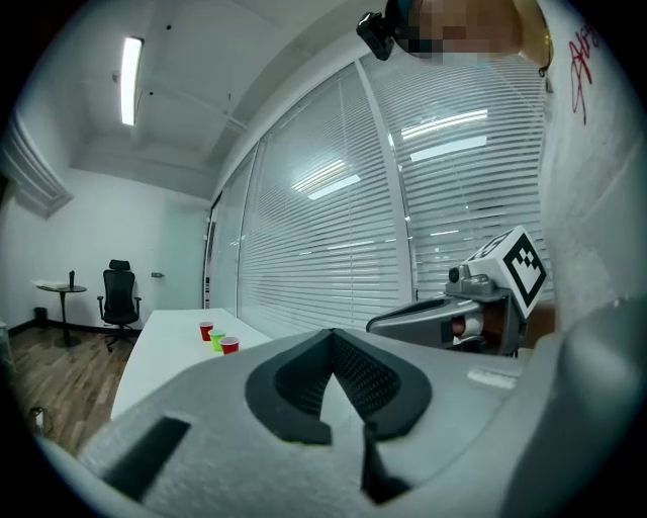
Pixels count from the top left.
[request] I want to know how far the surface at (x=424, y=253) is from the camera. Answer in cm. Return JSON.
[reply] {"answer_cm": 39.1}
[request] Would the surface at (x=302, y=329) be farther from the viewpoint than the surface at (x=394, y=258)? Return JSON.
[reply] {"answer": true}
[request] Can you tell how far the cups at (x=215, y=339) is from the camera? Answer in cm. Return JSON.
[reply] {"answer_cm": 48.1}
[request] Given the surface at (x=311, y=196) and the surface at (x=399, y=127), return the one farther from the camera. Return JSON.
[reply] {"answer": "surface at (x=311, y=196)"}
